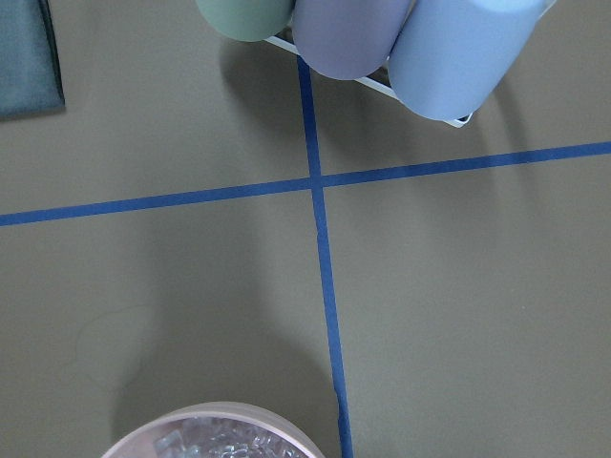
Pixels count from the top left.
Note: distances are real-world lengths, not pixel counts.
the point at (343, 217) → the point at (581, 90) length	23.3 centimetres
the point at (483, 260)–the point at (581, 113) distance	15.2 centimetres
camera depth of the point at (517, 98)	38.1 centimetres
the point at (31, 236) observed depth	39.6 centimetres
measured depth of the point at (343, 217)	38.5 centimetres
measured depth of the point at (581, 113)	37.9 centimetres
